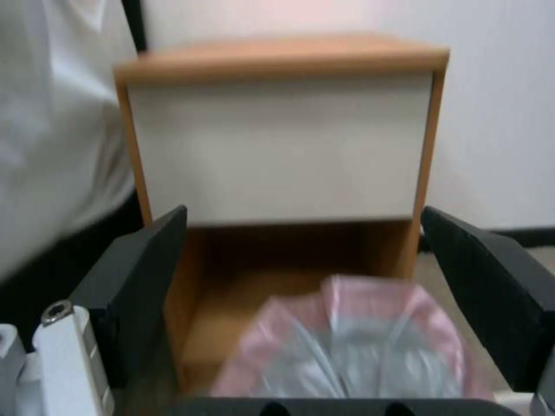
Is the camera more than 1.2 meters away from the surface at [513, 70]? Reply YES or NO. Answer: NO
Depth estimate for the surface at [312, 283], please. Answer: Approximately 0.630 meters
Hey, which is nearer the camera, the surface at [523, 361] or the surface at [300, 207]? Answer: The surface at [523, 361]
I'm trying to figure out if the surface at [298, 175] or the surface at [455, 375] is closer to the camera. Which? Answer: The surface at [455, 375]
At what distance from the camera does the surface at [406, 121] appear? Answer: Approximately 0.341 meters
